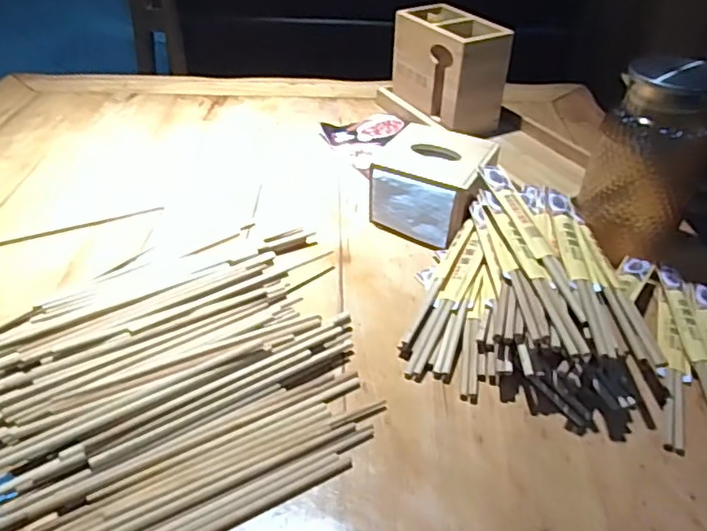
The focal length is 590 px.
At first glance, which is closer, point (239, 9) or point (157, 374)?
point (157, 374)

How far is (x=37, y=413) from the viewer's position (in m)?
0.47

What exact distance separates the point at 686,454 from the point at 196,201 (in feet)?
2.03

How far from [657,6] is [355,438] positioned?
1.51 metres

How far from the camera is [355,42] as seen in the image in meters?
1.96

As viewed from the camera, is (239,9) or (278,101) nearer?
(278,101)

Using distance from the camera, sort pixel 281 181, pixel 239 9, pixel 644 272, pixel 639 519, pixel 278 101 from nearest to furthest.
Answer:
pixel 639 519 < pixel 644 272 < pixel 281 181 < pixel 278 101 < pixel 239 9

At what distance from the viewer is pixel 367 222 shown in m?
0.76

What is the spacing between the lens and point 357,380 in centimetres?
54.6

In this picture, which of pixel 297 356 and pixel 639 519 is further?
pixel 297 356

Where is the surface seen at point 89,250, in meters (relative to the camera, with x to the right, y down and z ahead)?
(-0.315, -0.017, 0.701)

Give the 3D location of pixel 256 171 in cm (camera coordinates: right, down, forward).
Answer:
(-14.2, -13.7, 86.4)

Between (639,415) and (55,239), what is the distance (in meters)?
0.67

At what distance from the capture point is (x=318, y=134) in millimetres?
955

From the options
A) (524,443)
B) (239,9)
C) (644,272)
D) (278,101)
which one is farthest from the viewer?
(239,9)

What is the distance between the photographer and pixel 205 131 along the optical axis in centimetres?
96.3

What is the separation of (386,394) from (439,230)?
9.27 inches

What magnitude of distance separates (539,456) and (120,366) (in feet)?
1.19

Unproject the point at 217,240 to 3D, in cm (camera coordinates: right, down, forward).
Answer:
(-16.7, -3.0, 72.2)

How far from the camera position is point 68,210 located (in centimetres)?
76.1

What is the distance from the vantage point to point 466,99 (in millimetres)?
897

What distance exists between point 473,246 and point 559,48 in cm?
139.7

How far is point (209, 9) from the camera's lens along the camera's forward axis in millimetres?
1817
